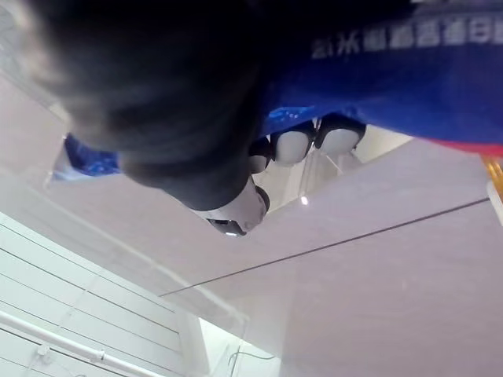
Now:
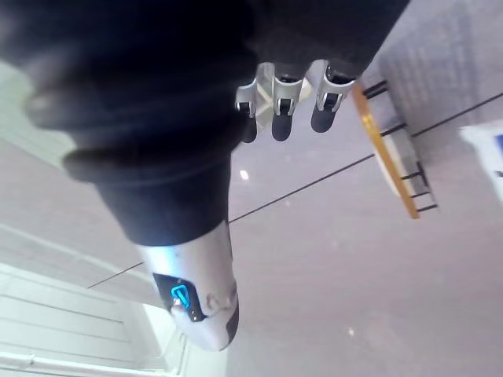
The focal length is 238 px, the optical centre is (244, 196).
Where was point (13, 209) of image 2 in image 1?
[117, 220]
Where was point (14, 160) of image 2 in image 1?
[128, 182]
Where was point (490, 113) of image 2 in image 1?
out of view
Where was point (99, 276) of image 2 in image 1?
[170, 287]
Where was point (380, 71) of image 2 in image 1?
hidden
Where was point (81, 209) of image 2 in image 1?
[170, 226]
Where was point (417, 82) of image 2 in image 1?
out of view
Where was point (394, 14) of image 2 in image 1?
on the gripper
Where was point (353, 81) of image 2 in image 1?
moved
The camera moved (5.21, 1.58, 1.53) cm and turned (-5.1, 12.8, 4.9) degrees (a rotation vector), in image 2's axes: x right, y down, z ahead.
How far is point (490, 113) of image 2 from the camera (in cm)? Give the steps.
In image 1: out of view, so can't triangulate
Estimated depth ≈ 38.9 cm
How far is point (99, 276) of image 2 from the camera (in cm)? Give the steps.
In image 1: (170, 287)
Lens distortion: small
Corrected for the turn = (170, 287) rotated by (5.1, -12.8, -4.9) degrees = (118, 280)
Shift in x = 118 - 99 = 19 px
Pixels from centre = 118 - 244 = -126 px
Depth = (focal length × move right - pixels from centre × move ahead) / shift = (238 × 5.21 - (-126) × 1.53) / 19 = (1239.98 - (-192.78)) / 19 = 1432.76 / 19 = 75.4 cm
